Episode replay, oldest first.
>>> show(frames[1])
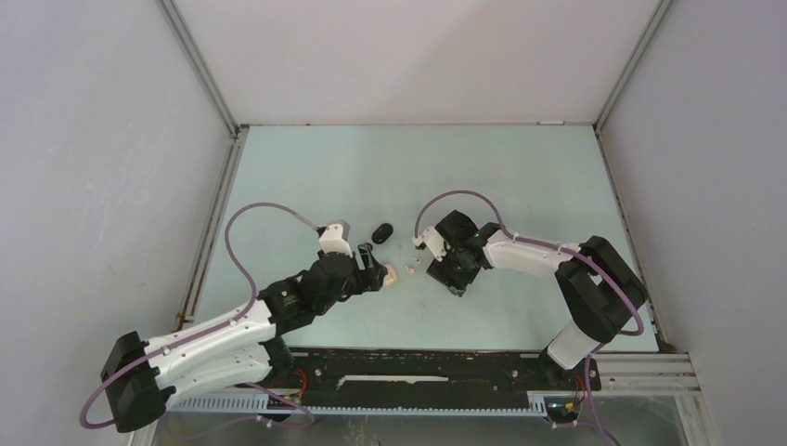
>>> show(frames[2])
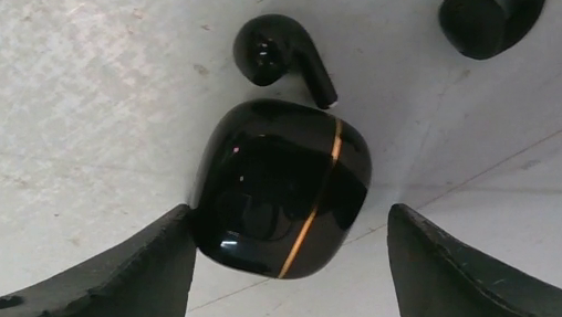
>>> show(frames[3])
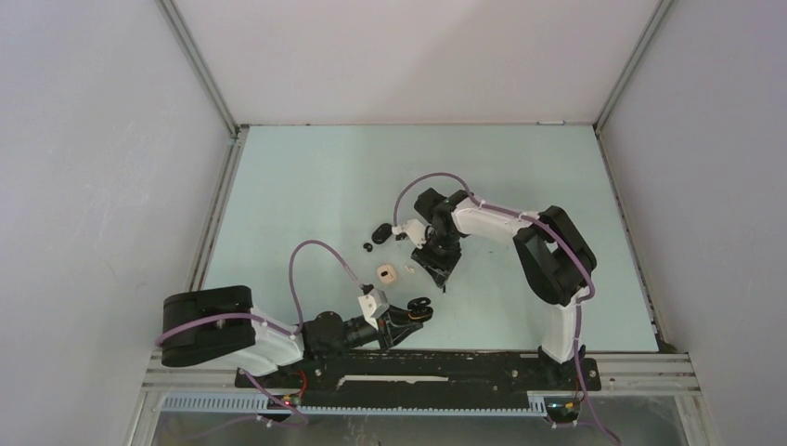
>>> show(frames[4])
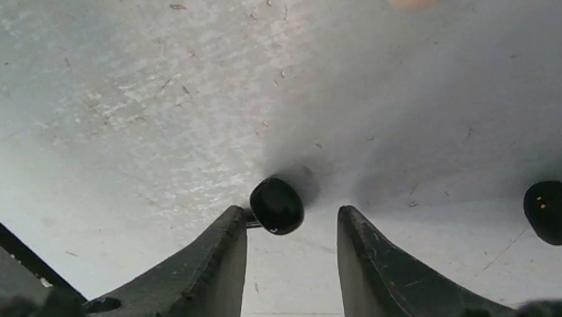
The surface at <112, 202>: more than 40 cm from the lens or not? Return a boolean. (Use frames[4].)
false
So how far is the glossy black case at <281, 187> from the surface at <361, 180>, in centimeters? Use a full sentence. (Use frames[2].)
Taking depth into account, the glossy black case at <281, 187> and the surface at <361, 180> are 2.1 cm apart.
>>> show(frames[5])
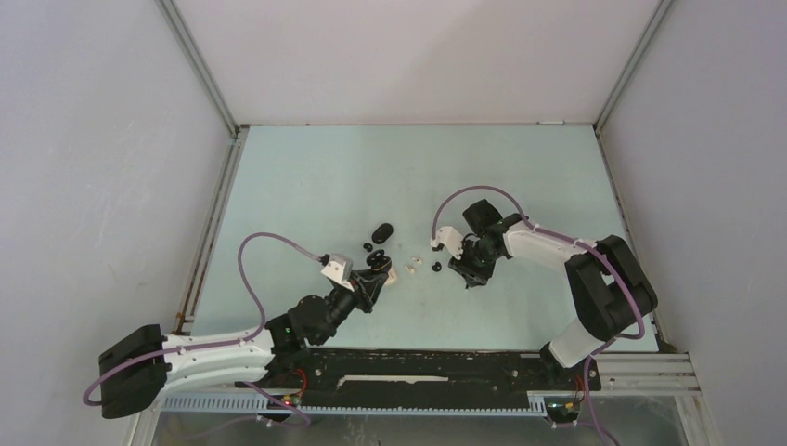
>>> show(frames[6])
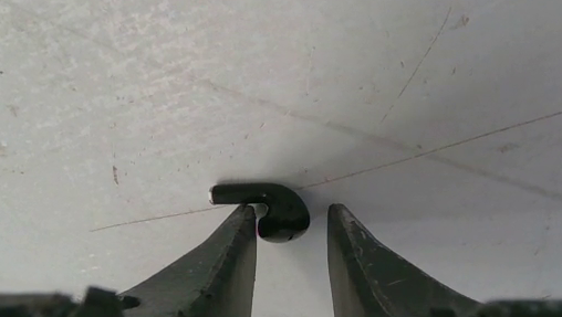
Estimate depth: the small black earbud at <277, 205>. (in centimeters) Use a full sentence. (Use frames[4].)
The camera is separated from the small black earbud at <277, 205> by 14.8 cm.
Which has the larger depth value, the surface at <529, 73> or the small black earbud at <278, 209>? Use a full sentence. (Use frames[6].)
When the surface at <529, 73> and the small black earbud at <278, 209> are compared by camera distance, the farther is the small black earbud at <278, 209>.
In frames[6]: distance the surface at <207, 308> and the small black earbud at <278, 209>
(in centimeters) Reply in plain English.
Straight-line distance, the surface at <207, 308> to the small black earbud at <278, 209>: 7.5 cm.
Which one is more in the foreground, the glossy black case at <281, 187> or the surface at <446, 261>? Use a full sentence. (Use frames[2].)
Of the two, the glossy black case at <281, 187> and the surface at <446, 261>, the one nearest the camera is the surface at <446, 261>.
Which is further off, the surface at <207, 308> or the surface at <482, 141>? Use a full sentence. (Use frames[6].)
Comparing the surface at <482, 141> and the surface at <207, 308>, the more distant object is the surface at <482, 141>.
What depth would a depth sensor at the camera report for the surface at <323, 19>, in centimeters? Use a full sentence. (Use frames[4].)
The surface at <323, 19> sits 11.2 cm from the camera.
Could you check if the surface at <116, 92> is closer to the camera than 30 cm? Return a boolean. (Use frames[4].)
true
